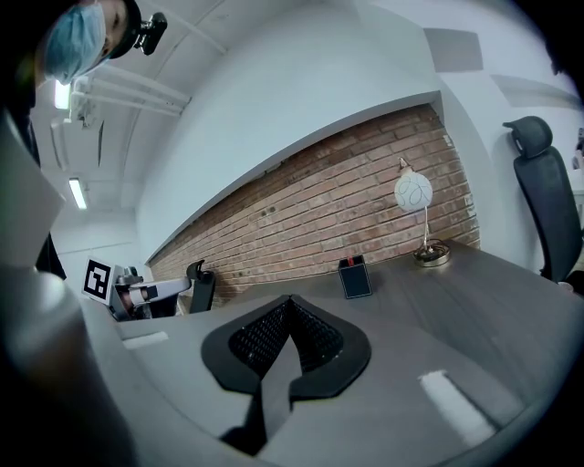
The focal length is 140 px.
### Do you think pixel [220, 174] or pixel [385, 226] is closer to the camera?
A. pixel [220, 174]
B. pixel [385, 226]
B.

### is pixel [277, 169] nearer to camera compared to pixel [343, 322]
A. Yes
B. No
B.

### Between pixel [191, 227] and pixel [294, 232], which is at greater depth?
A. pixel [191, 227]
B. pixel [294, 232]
A.

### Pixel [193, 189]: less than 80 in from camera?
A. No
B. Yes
B.

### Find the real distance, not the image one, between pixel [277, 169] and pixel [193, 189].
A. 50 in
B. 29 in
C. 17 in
B.

